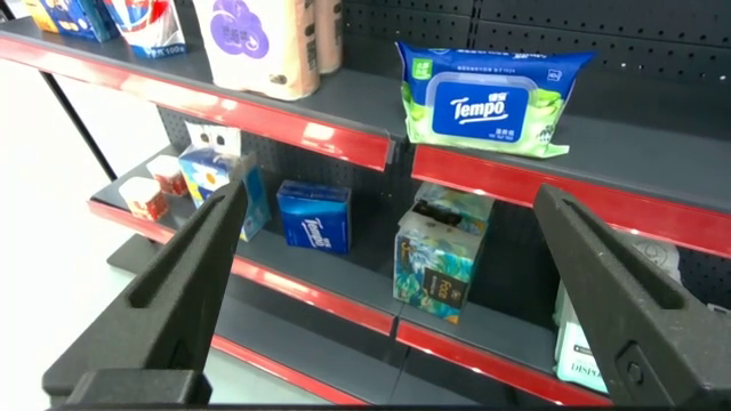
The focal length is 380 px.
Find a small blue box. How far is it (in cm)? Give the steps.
Pixel: (314, 217)
Opposite edges: (279, 213), (348, 221)
Size in the image = √((348 − 279)² + (221 − 213)²) = 69 px
Actual size ≈ 14.3 cm
Depth = focal length × actual size ÷ size in the image = 380 × 14.3 ÷ 69 = 78.8 cm
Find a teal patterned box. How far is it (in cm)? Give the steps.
Pixel: (443, 257)
Opposite edges: (394, 238), (475, 261)
Size in the image = √((475 − 394)² + (261 − 238)²) = 84 px
Actual size ≈ 13.2 cm
Depth = focal length × actual size ÷ size in the image = 380 × 13.2 ÷ 84 = 59.7 cm
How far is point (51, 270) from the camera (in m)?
1.52
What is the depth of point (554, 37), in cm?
57.6
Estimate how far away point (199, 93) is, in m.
0.54
